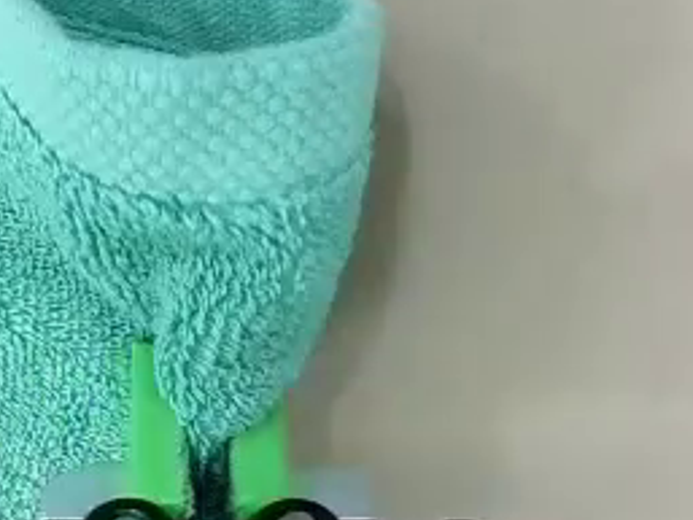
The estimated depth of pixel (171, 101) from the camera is 108mm.
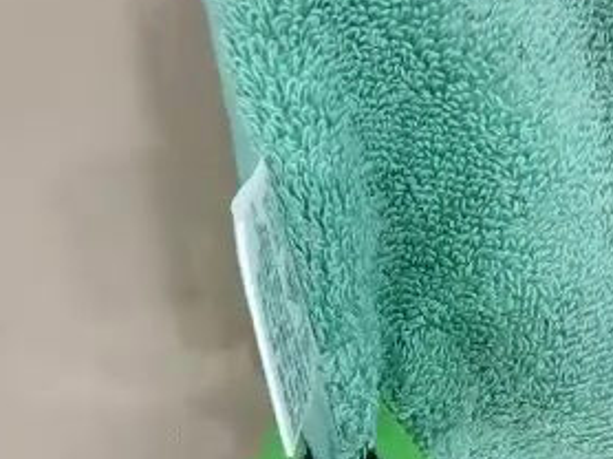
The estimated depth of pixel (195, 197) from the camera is 138mm.
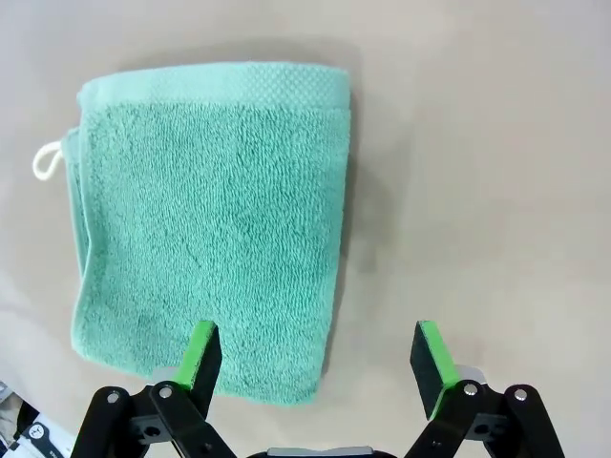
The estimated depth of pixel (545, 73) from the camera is 129mm.
